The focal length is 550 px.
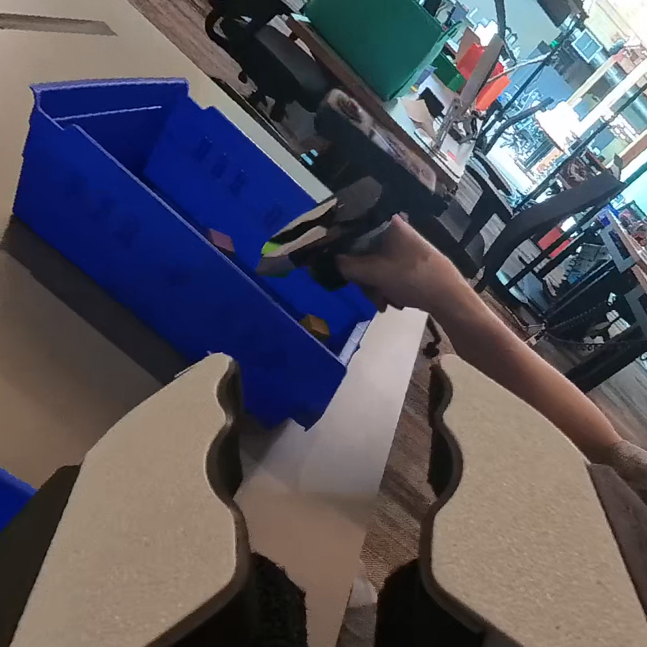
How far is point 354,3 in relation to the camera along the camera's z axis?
195.1cm

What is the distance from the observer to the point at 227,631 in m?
0.07

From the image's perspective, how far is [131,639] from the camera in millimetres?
61

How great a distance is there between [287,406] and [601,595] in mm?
382

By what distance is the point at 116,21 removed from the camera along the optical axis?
0.84 metres

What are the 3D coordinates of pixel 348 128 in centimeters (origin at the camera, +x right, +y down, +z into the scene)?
(2.1, -14.4, 44.8)

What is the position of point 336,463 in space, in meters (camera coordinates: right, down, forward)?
(0.013, 0.130, 0.482)

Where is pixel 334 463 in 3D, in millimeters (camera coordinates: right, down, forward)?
(12, 130, 480)

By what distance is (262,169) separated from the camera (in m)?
0.58

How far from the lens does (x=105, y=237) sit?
1.392ft

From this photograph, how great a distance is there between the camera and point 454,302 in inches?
18.93

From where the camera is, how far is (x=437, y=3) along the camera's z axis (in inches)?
185.96

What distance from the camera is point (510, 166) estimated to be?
4823 mm
